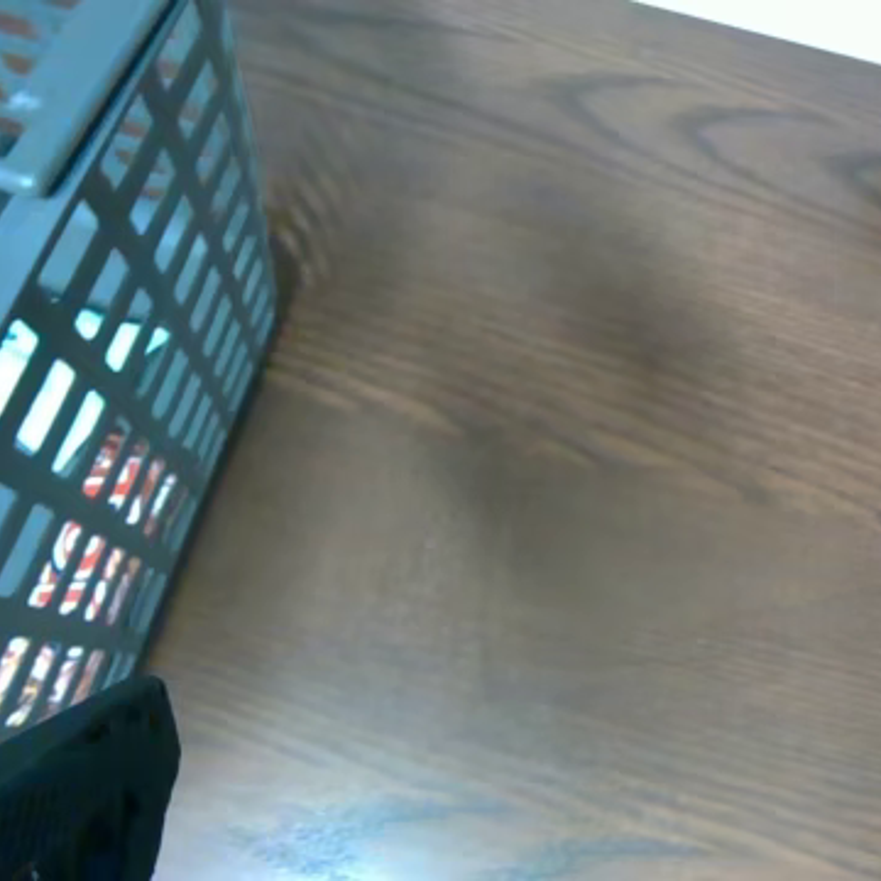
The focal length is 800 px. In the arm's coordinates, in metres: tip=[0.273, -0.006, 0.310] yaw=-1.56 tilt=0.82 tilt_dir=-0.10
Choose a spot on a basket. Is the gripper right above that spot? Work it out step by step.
Basket: pixel (55, 187)
Where the gripper would land: (462, 734)
Error right in the picture ≈ -0.098 m
Error up in the picture ≈ 0.105 m
Picture right, in the arm's axes = (cos(yaw), sin(yaw)) = (cos(-1.56), sin(-1.56)) = (0.011, -1.000)
Picture up, in the arm's axes = (-sin(yaw), cos(yaw)) = (1.000, 0.011)
Move = error right × picture right + error up × picture up = -0.098 × (0.011, -1.000) + 0.105 × (1.000, 0.011) = (0.104, 0.099) m
New position = tip + move = (0.273, -0.006) + (0.104, 0.099) = (0.377, 0.093) m
Distance to move = √(0.104² + 0.099²) = 0.144 m
Lined up (within 0.02 m)? 0.144 ≥ 0.02, so no
